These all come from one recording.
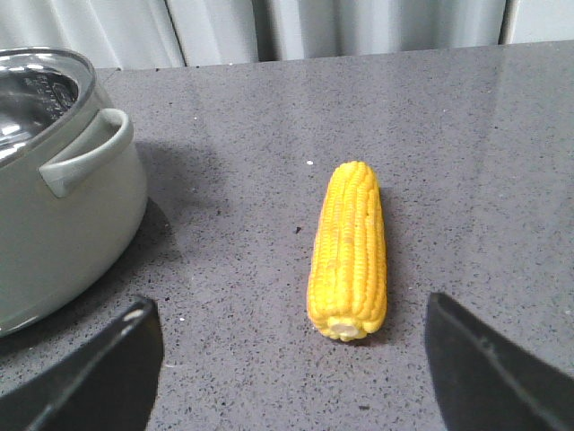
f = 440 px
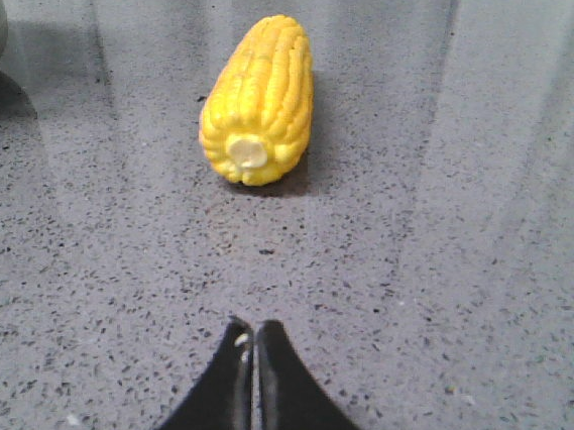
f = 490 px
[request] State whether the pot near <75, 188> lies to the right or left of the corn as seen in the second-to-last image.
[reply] Left
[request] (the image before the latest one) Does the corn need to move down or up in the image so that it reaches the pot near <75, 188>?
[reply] Up
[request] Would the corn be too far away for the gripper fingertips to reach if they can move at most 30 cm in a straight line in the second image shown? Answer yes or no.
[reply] No
